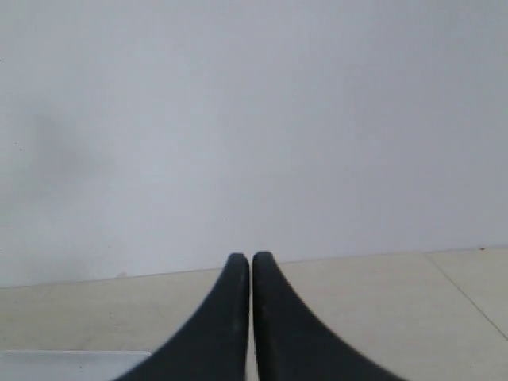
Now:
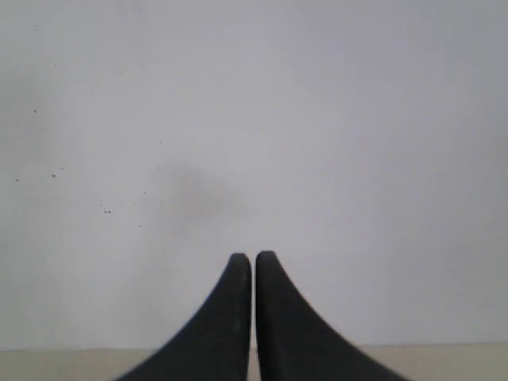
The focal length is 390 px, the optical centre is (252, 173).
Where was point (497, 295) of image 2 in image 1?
[329, 216]
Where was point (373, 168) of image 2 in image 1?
[230, 92]
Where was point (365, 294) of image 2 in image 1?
[217, 219]
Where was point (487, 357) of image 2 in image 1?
[318, 270]
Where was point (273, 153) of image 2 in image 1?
[127, 67]
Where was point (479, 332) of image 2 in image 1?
[313, 250]
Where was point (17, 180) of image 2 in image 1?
out of view
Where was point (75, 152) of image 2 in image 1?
out of view
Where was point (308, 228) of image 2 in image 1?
[163, 152]
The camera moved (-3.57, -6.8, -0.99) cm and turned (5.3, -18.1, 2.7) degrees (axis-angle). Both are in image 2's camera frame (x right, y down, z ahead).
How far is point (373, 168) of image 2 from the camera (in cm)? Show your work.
Same point in image 1: (230, 92)
Lens distortion: small
Corrected for the turn = (230, 92) rotated by (-5.3, 18.1, -2.7) degrees = (352, 126)
Parallax in y = 126 - 168 = -42 px
Pixels from centre = 126 - 173 = -47 px
Depth = (focal length · move down - pixels from centre · move ahead) / parallax = (390 · (-6.8) - (-47) · (-0.99)) / (-42) = (-2652 - 46.53) / (-42) = -2698.53 / (-42) = 64.3 cm
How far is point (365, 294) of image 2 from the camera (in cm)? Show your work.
Same point in image 1: (217, 219)
Lens distortion: small
Corrected for the turn = (217, 219) rotated by (-5.3, 18.1, -2.7) degrees = (346, 257)
Parallax in y = 257 - 294 = -37 px
Pixels from centre = 257 - 173 = 84 px
Depth = (focal length · move down - pixels from centre · move ahead) / parallax = (390 · (-6.8) - 84 · (-0.99)) / (-37) = (-2652 - (-83.16)) / (-37) = -2568.84 / (-37) = 69.4 cm
